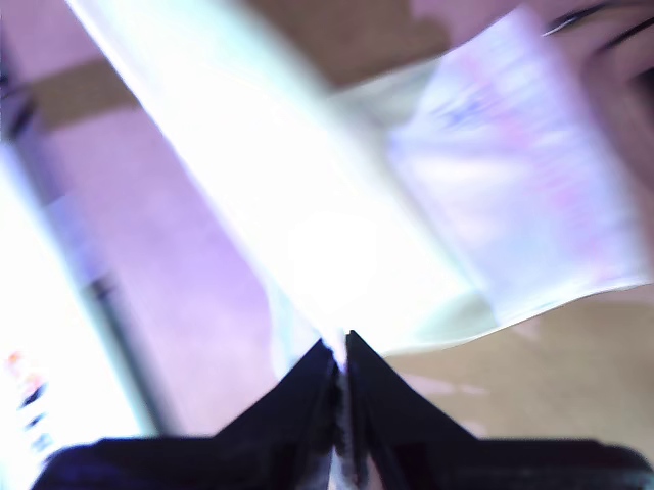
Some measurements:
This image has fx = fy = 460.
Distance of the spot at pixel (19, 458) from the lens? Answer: ~0.380 meters
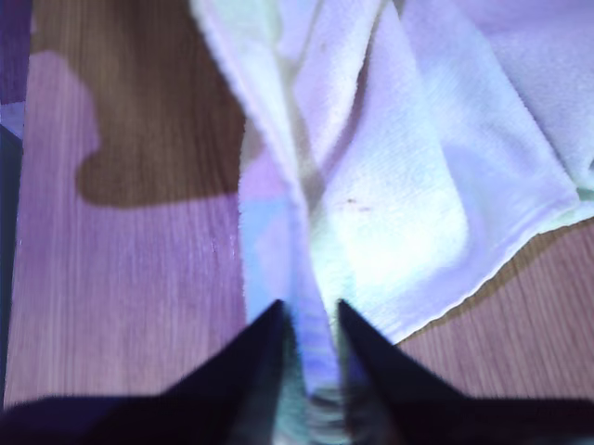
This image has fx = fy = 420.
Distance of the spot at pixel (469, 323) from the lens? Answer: ~0.159 meters
